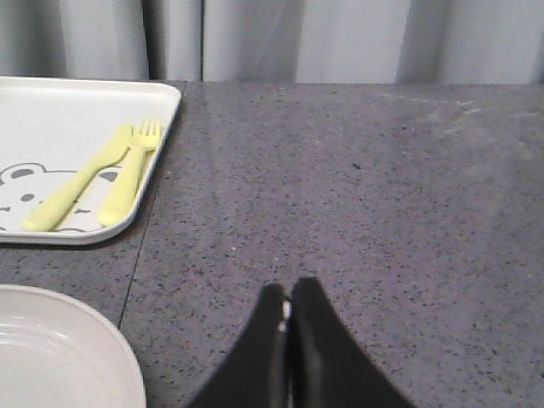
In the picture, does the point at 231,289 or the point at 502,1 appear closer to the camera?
the point at 231,289

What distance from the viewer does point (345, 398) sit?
75 millimetres

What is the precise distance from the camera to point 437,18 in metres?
0.661

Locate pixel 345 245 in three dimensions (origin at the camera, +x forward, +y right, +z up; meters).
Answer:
(0.413, 0.052, -0.030)

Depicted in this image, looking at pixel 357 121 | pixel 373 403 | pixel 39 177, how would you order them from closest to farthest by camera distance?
pixel 373 403
pixel 39 177
pixel 357 121

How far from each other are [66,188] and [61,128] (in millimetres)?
116

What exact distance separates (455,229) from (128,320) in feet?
0.794

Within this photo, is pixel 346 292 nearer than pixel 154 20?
Yes

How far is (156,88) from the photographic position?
23.84 inches

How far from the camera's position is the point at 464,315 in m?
0.358

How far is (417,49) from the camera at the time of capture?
0.671m

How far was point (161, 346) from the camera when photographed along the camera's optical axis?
336 millimetres

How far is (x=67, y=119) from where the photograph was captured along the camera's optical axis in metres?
0.560

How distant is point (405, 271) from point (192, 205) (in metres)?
0.167

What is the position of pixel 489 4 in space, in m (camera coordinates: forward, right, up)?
(0.648, 0.250, 0.229)

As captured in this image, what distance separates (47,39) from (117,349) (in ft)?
1.587

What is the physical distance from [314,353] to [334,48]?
625 mm

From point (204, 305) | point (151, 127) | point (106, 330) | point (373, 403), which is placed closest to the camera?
point (373, 403)

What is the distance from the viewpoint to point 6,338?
0.328 meters

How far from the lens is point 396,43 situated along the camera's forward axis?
0.651 m

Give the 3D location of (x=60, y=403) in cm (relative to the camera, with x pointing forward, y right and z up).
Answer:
(30.1, -10.6, -9.9)

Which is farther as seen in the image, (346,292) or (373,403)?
(346,292)

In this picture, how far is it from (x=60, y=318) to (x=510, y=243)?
12.03 inches
